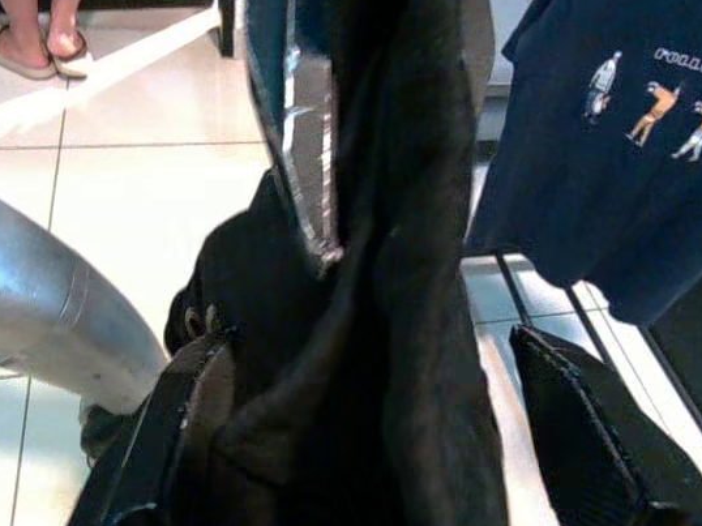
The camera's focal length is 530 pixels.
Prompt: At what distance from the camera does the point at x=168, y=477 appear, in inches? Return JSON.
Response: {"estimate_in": 2.7}

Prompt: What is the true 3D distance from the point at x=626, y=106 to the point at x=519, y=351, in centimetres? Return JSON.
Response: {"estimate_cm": 61.6}

